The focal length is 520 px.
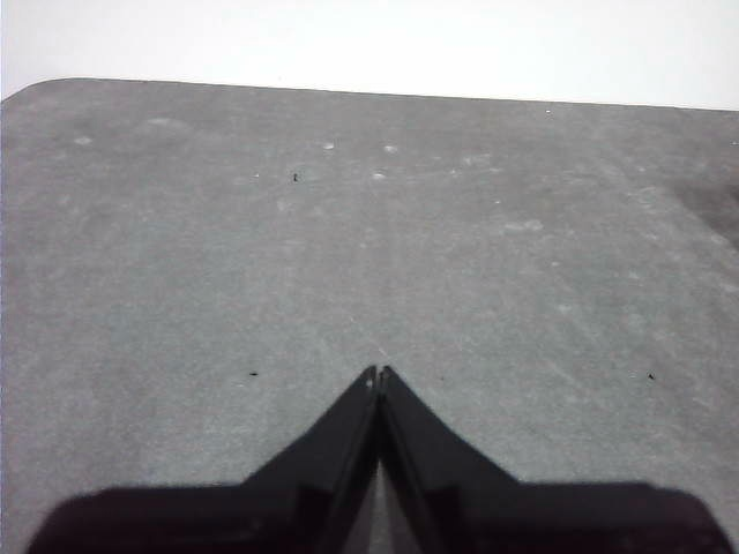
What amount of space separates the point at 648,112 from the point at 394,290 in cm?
56.5

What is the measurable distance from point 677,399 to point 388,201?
25.9cm

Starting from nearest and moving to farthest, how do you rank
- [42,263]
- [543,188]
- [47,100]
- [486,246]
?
[42,263] → [486,246] → [543,188] → [47,100]

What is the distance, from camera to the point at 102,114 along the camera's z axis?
1.845 ft

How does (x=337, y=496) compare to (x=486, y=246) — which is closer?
(x=337, y=496)

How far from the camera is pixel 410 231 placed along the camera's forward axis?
0.407 meters

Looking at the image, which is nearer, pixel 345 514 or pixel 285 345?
pixel 345 514

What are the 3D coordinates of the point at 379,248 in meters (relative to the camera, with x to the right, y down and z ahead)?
(0.001, -0.021, 0.382)

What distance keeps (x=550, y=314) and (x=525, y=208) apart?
149 mm

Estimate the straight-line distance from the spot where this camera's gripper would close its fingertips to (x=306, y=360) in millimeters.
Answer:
156

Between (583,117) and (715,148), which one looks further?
(583,117)

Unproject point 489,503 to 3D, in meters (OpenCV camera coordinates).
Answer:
(0.012, 0.024, 0.055)

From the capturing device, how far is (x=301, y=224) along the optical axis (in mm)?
403

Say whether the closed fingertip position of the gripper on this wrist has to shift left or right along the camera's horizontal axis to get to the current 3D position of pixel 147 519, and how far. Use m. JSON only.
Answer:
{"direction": "left", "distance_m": 0.023}

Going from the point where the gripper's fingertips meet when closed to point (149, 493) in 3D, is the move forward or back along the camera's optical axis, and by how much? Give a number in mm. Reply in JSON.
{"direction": "back", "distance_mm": 76}

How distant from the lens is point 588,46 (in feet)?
2.237

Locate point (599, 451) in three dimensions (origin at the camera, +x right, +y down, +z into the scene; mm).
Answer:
(104, 82, 247)

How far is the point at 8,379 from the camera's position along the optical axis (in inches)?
10.12

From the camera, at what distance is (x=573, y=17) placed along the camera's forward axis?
661mm

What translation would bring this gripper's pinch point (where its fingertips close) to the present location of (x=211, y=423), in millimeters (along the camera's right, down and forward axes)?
(-77, 41, 113)

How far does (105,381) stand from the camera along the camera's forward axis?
0.856ft

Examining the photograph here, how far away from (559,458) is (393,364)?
94 mm

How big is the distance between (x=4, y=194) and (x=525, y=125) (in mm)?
536

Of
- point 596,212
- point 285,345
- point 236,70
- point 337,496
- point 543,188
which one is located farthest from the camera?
point 236,70

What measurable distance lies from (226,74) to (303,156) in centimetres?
24.7

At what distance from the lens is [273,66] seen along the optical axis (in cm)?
67.2

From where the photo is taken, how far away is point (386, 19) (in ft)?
2.128
